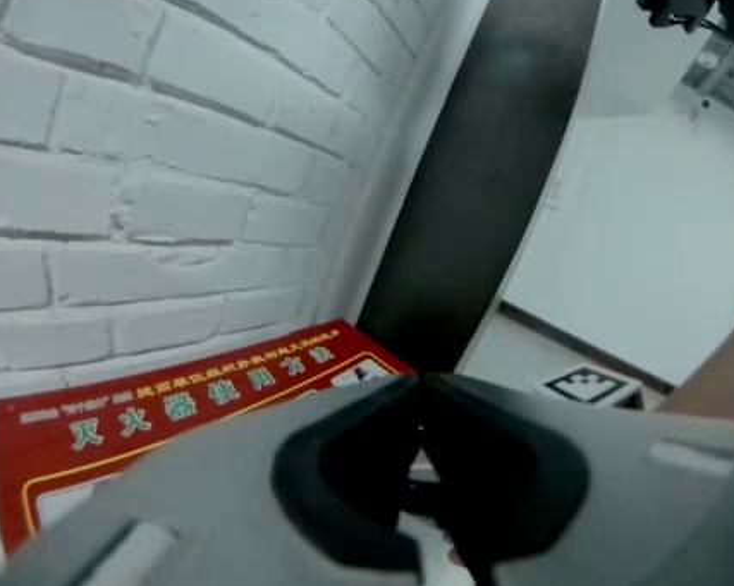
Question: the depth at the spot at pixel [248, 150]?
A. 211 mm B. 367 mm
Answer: A

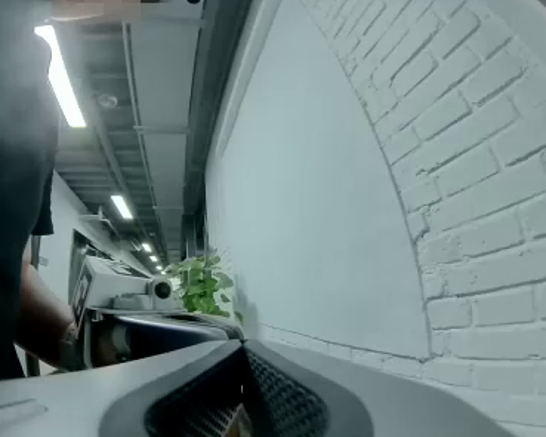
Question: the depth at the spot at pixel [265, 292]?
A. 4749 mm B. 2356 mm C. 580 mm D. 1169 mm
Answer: D

